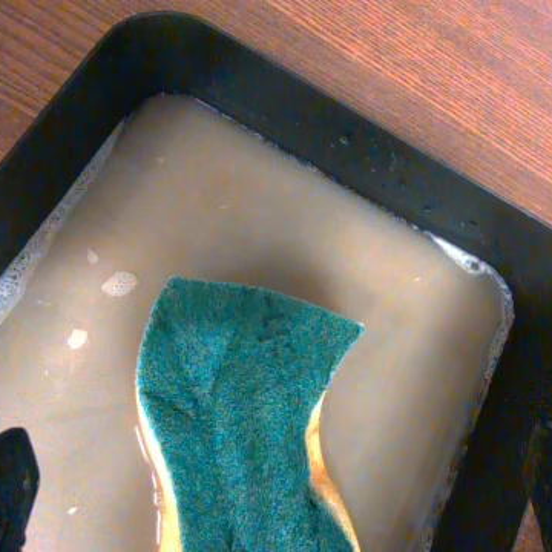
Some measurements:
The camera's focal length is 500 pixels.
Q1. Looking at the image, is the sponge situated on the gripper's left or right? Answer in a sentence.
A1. Measured against the claw, the sponge lies left.

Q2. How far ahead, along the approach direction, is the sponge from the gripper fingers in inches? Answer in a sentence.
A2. The forward offset of the sponge from the gripper's fingertips along the tool axis is 2.3in.

